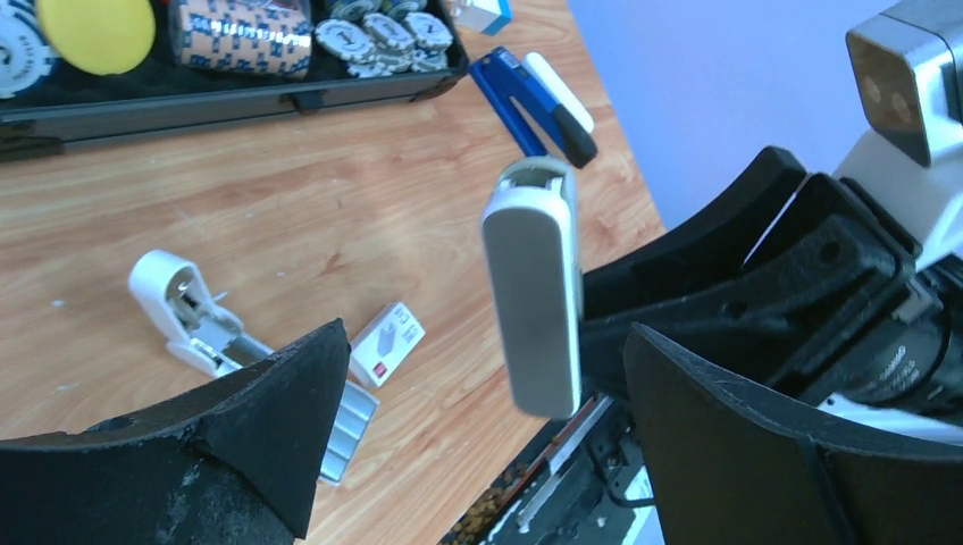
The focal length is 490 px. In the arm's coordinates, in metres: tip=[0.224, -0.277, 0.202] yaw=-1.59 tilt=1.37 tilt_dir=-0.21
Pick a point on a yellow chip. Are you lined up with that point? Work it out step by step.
Yellow chip: at (98, 31)
Where the gripper would land if it went straight down: (263, 403)
Error right in the image ≈ -0.123 m
Error up in the image ≈ 0.155 m
Image right, in the arm's axes = (cos(yaw), sin(yaw)) = (cos(-1.59), sin(-1.59)) = (-0.019, -1.000)
Image up, in the arm's axes = (-sin(yaw), cos(yaw)) = (1.000, -0.019)
Move = error right * image right + error up * image up = -0.123 * (-0.019, -1.000) + 0.155 * (1.000, -0.019) = (0.157, 0.120) m
Target = tip + move = (0.224, -0.277) + (0.157, 0.120) = (0.381, -0.157) m
Length of the move = sqrt(0.157^2 + 0.120^2) = 0.198 m
Lined up (within 0.02 m)? 0.198 >= 0.02, so no
